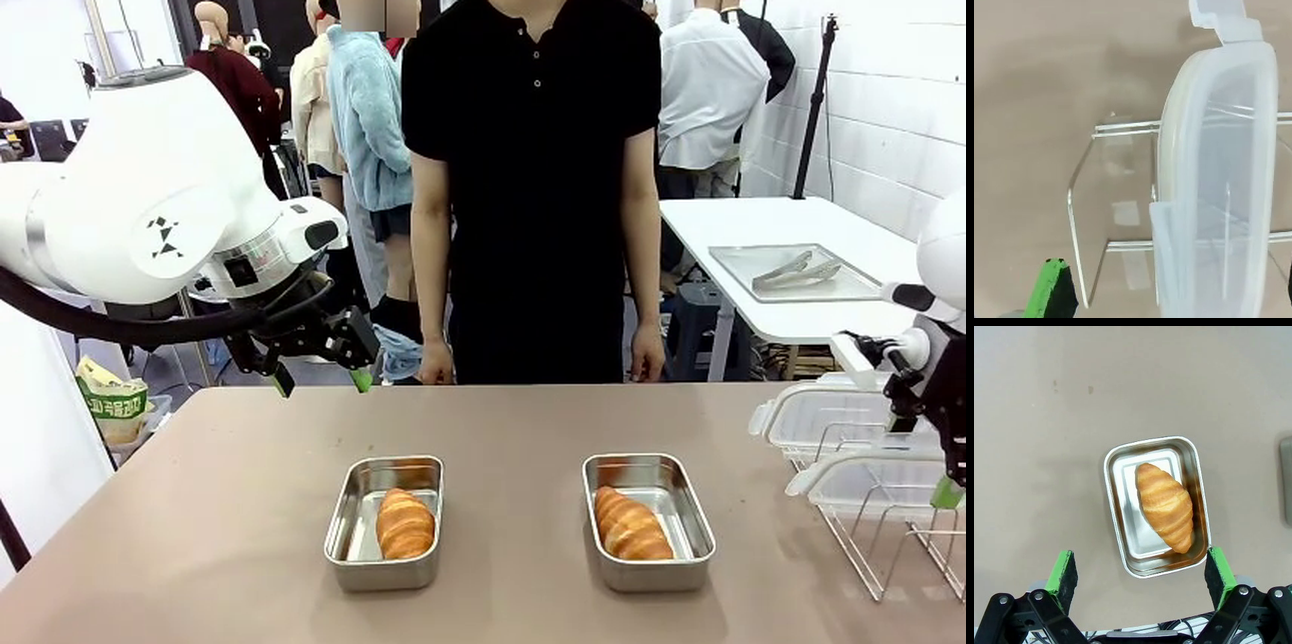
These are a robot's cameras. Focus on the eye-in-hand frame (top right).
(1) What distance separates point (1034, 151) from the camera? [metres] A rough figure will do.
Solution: 0.27
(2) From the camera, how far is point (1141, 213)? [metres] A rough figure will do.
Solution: 0.28
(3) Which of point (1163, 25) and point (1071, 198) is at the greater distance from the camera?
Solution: point (1071, 198)
